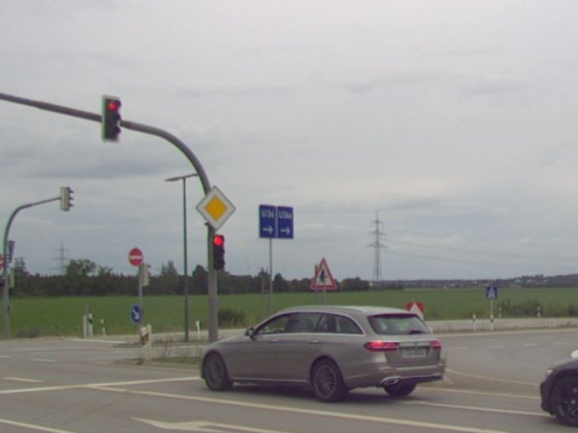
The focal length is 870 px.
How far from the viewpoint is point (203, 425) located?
11.1m

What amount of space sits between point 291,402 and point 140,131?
33.7 ft

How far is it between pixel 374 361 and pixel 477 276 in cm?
4329

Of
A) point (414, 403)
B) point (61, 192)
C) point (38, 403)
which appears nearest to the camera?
point (414, 403)

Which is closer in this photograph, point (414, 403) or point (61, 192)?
point (414, 403)

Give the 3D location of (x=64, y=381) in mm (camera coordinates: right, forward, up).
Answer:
(-4804, 19622, -3503)

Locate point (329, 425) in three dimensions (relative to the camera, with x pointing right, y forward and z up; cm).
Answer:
(51, 1071, -253)

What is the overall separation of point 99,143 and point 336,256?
307 inches

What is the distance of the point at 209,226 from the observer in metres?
23.2

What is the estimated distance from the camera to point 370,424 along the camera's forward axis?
1078cm

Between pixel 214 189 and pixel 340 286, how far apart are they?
6.80m

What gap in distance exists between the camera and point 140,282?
1469 inches

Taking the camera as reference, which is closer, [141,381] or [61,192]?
[141,381]

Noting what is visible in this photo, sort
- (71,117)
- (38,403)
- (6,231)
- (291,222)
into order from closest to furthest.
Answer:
(38,403), (71,117), (291,222), (6,231)

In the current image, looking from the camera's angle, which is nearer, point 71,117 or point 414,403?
point 414,403

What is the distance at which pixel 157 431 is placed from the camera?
10.7 m

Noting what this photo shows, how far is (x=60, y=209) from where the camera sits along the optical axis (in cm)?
4072

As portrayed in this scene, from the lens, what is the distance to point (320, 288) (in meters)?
28.8

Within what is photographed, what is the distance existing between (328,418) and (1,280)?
3519 cm

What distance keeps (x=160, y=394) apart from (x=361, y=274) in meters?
10.9

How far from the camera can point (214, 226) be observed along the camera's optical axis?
2323cm

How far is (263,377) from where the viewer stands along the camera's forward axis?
1460 centimetres

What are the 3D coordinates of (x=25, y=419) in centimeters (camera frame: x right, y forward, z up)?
(-348, 1218, -268)
